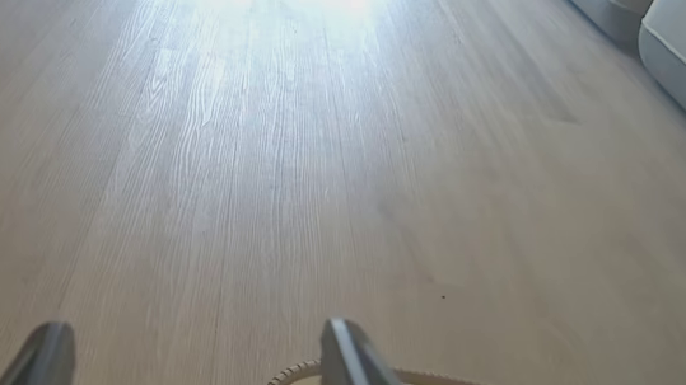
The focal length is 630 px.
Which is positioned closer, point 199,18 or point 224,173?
point 224,173

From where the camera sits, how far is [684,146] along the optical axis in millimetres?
1485

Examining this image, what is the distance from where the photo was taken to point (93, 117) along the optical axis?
1.019m

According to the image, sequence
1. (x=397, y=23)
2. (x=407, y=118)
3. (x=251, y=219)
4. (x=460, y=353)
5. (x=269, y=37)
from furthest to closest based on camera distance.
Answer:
(x=397, y=23) → (x=269, y=37) → (x=407, y=118) → (x=251, y=219) → (x=460, y=353)

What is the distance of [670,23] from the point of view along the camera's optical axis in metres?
1.679

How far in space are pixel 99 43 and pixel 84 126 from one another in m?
0.336

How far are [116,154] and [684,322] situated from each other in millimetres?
869

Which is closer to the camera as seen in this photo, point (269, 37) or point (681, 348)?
point (681, 348)

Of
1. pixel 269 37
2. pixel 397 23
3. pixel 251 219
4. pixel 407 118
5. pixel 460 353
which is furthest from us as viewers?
pixel 397 23

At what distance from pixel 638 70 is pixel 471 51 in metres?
0.470

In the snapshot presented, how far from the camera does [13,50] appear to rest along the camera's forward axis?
3.767 feet

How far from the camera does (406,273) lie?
2.926 ft

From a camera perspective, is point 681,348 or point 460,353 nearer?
point 460,353

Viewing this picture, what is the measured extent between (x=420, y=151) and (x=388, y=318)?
1.487 ft

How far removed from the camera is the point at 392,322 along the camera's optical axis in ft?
2.628

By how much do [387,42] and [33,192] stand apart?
1010 mm

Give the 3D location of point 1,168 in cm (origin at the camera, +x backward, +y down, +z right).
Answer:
(-85.1, -4.1, -50.2)

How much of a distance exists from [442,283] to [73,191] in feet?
1.767

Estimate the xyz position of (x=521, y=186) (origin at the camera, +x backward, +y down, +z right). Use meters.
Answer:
(-1.172, -0.007, 0.300)

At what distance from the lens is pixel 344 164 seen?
108.8 centimetres

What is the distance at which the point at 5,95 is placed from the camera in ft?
3.304

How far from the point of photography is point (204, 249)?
32.33 inches

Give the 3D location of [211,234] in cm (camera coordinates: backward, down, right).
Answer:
(-85.2, 5.7, -18.4)
